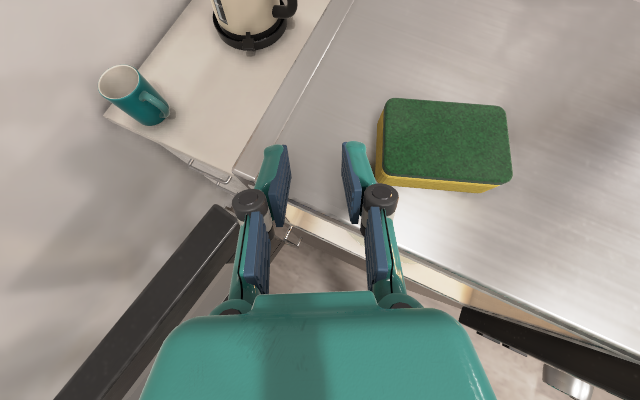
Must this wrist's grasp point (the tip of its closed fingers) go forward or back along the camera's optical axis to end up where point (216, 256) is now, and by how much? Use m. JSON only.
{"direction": "forward", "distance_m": 0.063}

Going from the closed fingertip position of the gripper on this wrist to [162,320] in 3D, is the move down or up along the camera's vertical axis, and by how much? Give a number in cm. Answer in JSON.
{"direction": "down", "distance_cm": 10.7}

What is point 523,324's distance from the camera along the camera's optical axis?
295mm

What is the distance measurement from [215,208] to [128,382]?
157 millimetres

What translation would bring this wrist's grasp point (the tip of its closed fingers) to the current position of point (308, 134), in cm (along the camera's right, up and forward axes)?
(-0.8, 4.5, 7.9)

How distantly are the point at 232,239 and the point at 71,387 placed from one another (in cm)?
14.7

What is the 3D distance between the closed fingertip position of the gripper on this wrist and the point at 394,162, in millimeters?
70

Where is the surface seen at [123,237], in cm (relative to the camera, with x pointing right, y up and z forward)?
(-61.9, -11.8, 74.2)

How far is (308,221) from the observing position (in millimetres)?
446

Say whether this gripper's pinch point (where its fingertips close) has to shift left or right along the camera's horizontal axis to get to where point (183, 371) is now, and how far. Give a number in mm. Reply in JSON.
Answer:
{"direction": "left", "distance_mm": 25}

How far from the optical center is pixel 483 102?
22.3 centimetres

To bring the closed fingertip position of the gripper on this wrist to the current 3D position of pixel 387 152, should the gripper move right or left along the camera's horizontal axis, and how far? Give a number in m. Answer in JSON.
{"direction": "right", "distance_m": 0.053}

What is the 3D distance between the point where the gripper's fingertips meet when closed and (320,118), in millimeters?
103

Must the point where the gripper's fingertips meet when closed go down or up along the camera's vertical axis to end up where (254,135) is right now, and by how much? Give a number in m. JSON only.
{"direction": "up", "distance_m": 0.044}

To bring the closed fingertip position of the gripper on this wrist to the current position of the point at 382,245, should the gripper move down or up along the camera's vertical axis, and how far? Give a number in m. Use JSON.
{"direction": "down", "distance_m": 0.031}

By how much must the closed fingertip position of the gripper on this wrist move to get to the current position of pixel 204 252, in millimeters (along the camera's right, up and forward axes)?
(-92, -57, 56)

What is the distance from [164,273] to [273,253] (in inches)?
9.26

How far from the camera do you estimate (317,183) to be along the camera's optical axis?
0.20m

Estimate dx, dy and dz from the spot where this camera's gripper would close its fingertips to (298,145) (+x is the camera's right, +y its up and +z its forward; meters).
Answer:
(-0.017, 0.034, 0.077)

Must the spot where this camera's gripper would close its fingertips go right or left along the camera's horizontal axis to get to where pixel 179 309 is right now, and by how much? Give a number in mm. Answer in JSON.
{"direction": "left", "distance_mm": 114}
